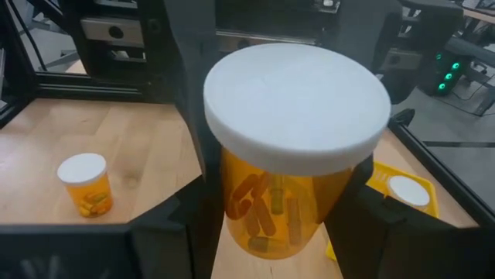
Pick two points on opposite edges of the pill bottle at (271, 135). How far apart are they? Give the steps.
Real span ≈ 4.5 cm
Edges: (204, 87), (344, 187)
Span in the image = √((344 − 204)² + (187 − 87)²) = 172 px
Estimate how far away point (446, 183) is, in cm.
41.0
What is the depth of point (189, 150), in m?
0.403
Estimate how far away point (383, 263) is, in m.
0.061
